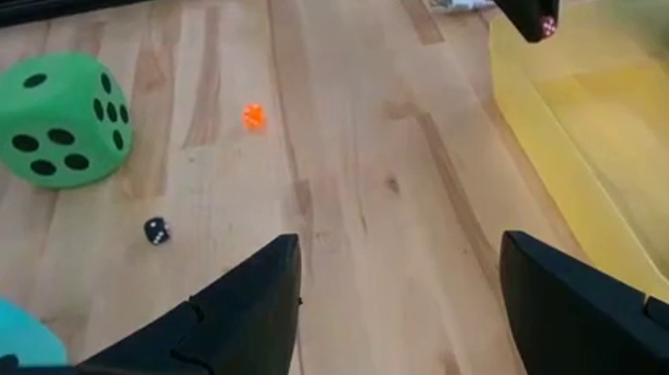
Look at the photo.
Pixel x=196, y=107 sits 47.2 cm from the camera.
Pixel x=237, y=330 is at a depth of 6.9 cm.
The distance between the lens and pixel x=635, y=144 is 37.2 cm.
